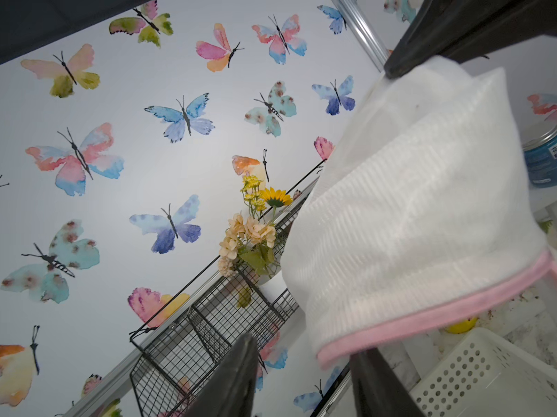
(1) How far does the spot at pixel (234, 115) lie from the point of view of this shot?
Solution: Roughly 60.3cm from the viewpoint.
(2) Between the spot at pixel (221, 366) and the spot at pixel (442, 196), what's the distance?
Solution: Close to 8.9cm.
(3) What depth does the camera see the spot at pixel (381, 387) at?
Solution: Looks like 6.2cm.
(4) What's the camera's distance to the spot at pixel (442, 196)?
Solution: I'd say 7.3cm.
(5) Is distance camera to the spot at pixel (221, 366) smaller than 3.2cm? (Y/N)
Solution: N
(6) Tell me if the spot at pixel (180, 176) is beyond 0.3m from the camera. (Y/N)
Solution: Y
